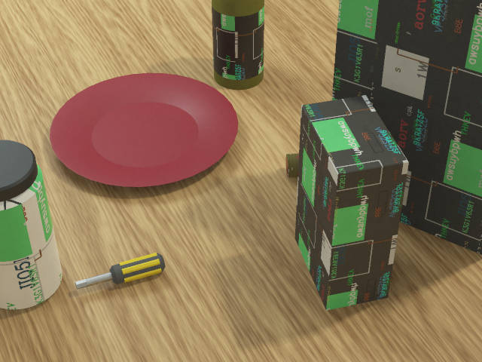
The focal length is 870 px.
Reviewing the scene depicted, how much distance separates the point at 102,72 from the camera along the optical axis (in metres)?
1.113

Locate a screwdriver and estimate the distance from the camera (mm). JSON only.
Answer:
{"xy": [128, 271], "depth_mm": 825}

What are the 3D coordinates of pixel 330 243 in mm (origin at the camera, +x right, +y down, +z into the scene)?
(78, 54, 755)

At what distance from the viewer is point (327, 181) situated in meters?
0.732

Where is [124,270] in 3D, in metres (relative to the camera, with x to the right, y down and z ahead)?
(-0.110, 0.084, 0.825)

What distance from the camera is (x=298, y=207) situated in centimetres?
84.5

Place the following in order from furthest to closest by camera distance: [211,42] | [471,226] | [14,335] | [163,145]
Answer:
1. [211,42]
2. [163,145]
3. [471,226]
4. [14,335]

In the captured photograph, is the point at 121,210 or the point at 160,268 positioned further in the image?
the point at 121,210

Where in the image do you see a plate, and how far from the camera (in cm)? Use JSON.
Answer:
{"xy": [144, 130], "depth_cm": 101.3}

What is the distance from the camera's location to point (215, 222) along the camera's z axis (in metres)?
0.901

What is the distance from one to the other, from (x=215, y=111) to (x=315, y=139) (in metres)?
0.300

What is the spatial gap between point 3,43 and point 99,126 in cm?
24.3

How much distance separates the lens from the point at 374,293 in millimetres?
811

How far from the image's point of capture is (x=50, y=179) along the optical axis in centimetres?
95.4

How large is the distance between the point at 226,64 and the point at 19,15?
0.345 m

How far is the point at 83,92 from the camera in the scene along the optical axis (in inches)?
41.43

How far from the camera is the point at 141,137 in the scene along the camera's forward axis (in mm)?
1003

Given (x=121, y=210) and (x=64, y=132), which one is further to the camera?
(x=64, y=132)

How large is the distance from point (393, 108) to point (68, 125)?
390 mm
